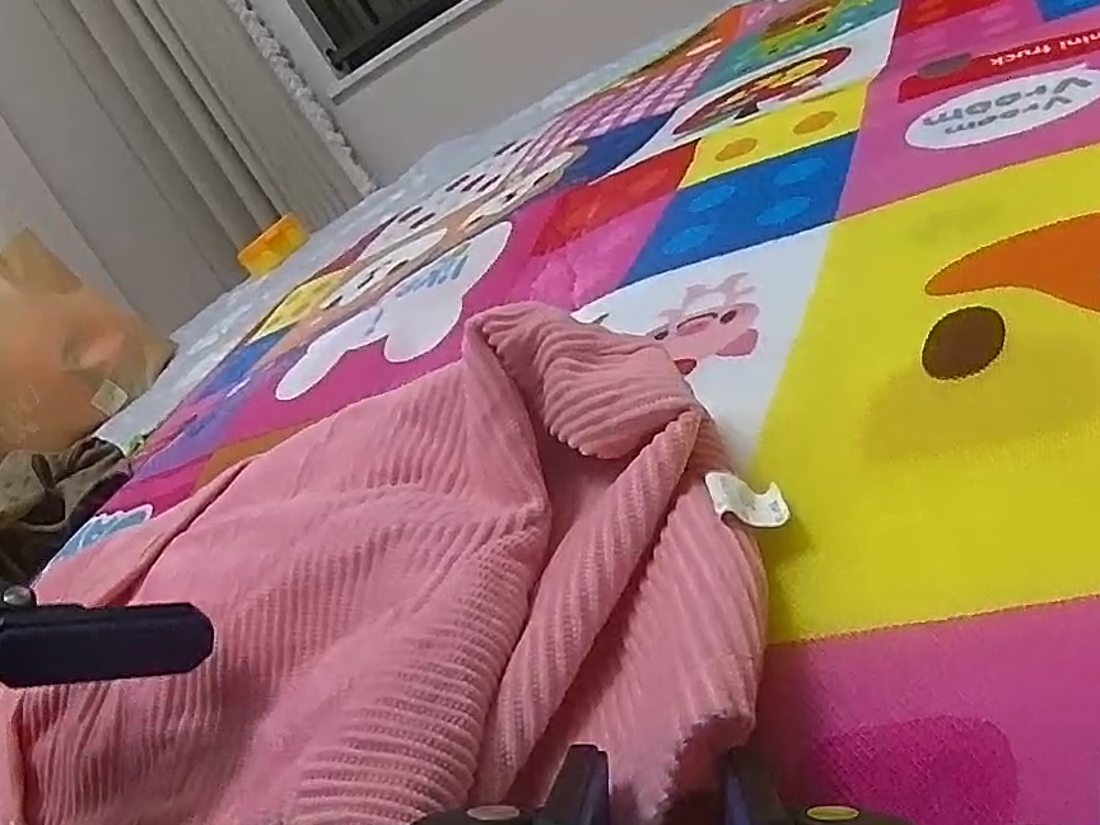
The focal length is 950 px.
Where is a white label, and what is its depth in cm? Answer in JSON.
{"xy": [733, 497], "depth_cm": 19.8}
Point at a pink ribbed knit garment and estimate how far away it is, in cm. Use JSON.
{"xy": [493, 565], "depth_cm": 20.7}
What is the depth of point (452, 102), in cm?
224.8
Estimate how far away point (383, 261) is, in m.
0.821
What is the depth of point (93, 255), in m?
1.996
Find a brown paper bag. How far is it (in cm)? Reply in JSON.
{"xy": [26, 353], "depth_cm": 112.7}
